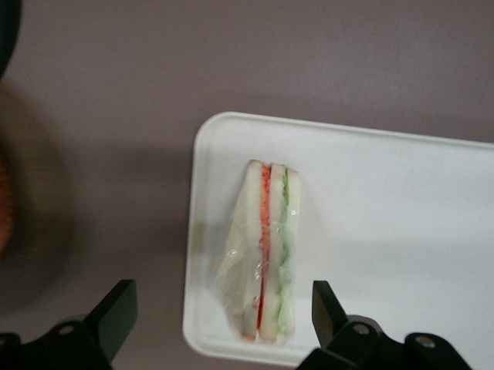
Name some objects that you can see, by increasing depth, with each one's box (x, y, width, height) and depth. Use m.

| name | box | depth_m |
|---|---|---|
| wrapped sandwich | [216, 160, 83, 181] | 0.236 |
| white plastic tray | [183, 113, 311, 257] | 0.301 |

